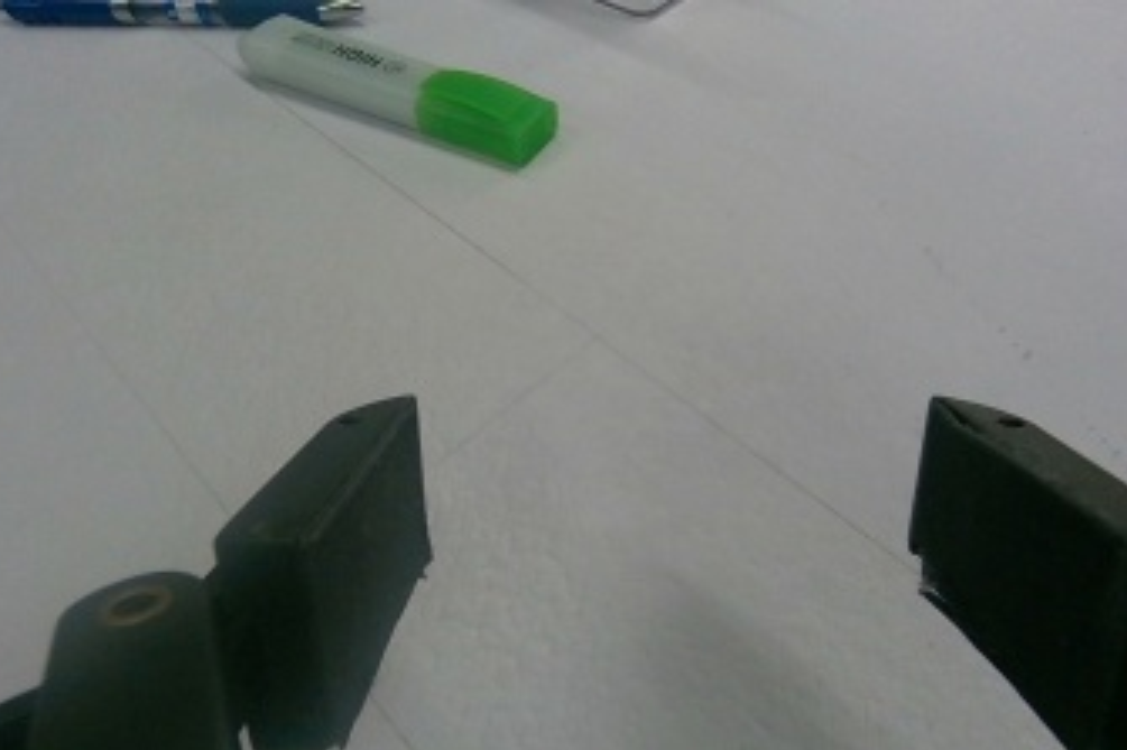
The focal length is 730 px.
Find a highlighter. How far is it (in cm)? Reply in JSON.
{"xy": [455, 105], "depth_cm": 22.7}
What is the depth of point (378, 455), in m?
0.084
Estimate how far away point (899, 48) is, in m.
0.269
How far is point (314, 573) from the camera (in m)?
0.068
